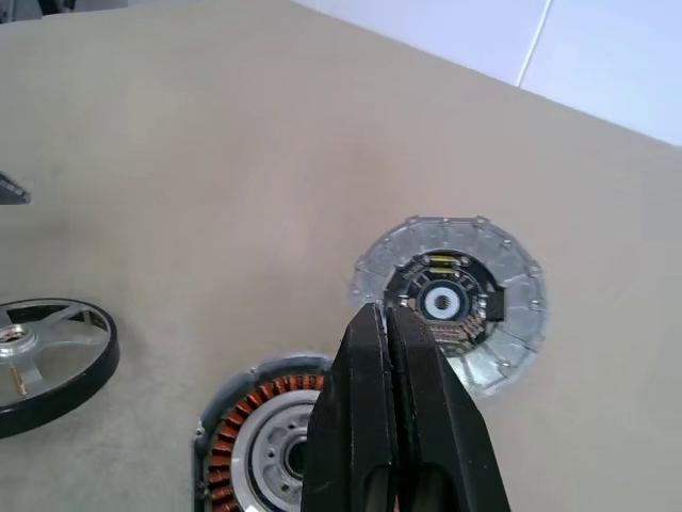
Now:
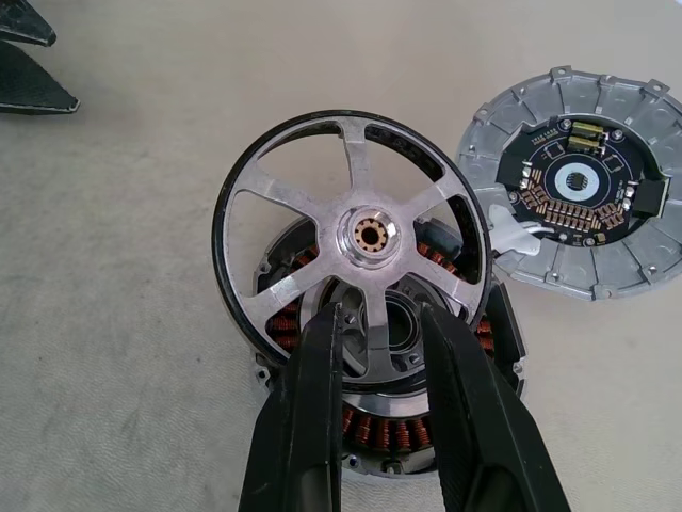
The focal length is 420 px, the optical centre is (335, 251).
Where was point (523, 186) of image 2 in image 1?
hidden
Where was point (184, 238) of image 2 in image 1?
[145, 414]
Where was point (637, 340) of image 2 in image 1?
[546, 415]
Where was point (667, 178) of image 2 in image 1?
[505, 288]
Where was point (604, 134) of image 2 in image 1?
[455, 261]
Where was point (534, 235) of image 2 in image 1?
hidden
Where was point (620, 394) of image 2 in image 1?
[535, 470]
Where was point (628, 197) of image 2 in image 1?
[482, 308]
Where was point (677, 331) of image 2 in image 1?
[582, 397]
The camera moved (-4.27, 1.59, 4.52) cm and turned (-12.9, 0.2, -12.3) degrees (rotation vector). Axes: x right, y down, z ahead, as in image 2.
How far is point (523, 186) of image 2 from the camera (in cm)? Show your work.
In image 1: hidden, so can't triangulate
Depth by eye ~ 16.0 cm
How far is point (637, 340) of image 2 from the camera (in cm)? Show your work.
In image 1: (546, 415)
Lens distortion: small
With the camera's turn undone = (546, 415) rotated by (12.9, -0.2, 12.3) degrees = (503, 351)
Shift in x = 503 - 637 = -134 px
Pixels from centre = 503 - 335 = 168 px
Depth = (focal length * move right - pixels from centre * move ahead) / shift = (420 * (-4.27) - 168 * 4.52) / (-134) = (-1793.4 - 759.36) / (-134) = -2552.76 / (-134) = 19.1 cm
